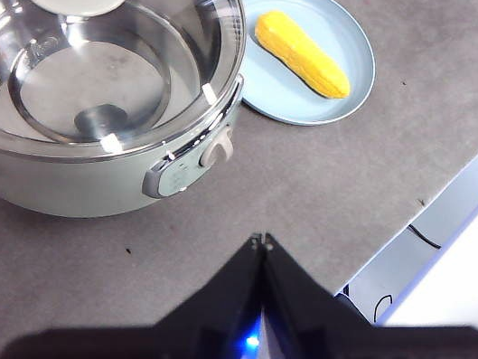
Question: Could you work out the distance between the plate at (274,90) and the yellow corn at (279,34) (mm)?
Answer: 62 millimeters

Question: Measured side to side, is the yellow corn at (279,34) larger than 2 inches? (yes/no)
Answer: no

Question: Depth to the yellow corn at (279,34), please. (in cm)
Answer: 46.2 centimeters

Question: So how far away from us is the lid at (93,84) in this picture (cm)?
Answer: 37.8 centimeters

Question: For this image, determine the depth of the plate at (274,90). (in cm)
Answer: 46.9 centimeters

